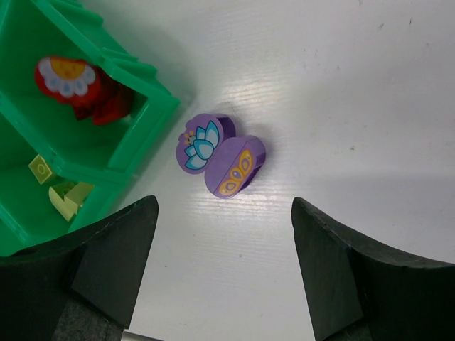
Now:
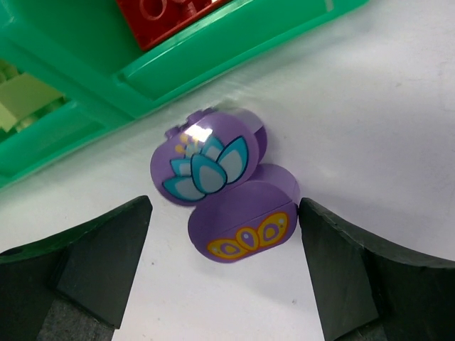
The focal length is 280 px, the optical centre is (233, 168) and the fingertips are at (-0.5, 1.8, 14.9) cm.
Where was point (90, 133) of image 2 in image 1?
[107, 198]
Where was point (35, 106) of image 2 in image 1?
[84, 196]
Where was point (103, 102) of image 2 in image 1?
[106, 181]
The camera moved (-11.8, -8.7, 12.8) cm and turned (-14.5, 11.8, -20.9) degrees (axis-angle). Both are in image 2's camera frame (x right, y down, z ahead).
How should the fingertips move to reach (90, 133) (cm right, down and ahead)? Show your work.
Match in image 1: (107, 198)
Lens distortion: small
Corrected for the turn = (107, 198) rotated by (14.5, -11.8, 20.9) degrees = (36, 61)
Shift in y = 61 - 133 = -72 px
Pixels from centre = 61 - 168 = -107 px
Depth = (focal length * move down - pixels from centre * move ahead) / shift = (280 * (-8.7) - (-107) * 12.8) / (-72) = (-2436 - (-1369.6)) / (-72) = -1066.4 / (-72) = 14.8 cm
Right of the camera = (x - centre x) * depth / focal length = (90 - 233) * 14.8 / 280 = -7.6 cm
Down from the camera = (y - centre y) * depth / focal length = (133 - 168) * 14.8 / 280 = -1.9 cm
Offset = (right, down, depth) - fingertips = (-7.6, -1.9, 14.8) - (-0.5, 1.8, 14.9) = (-7.1, -3.7, -0.1) cm
Between the fingers? no
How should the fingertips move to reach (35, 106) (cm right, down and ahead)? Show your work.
Match in image 1: (84, 196)
Lens distortion: small
Corrected for the turn = (84, 196) rotated by (14.5, -11.8, 20.9) degrees = (7, 47)
Shift in y = 47 - 106 = -59 px
Pixels from centre = 47 - 168 = -121 px
Depth = (focal length * move down - pixels from centre * move ahead) / shift = (280 * (-8.7) - (-121) * 12.8) / (-59) = (-2436 - (-1548.8)) / (-59) = -887.2 / (-59) = 15.0 cm
Right of the camera = (x - centre x) * depth / focal length = (35 - 233) * 15.0 / 280 = -10.6 cm
Down from the camera = (y - centre y) * depth / focal length = (106 - 168) * 15.0 / 280 = -3.3 cm
Offset = (right, down, depth) - fingertips = (-10.6, -3.3, 15.0) - (-0.5, 1.8, 14.9) = (-10.1, -5.1, 0.1) cm
Between the fingers? no
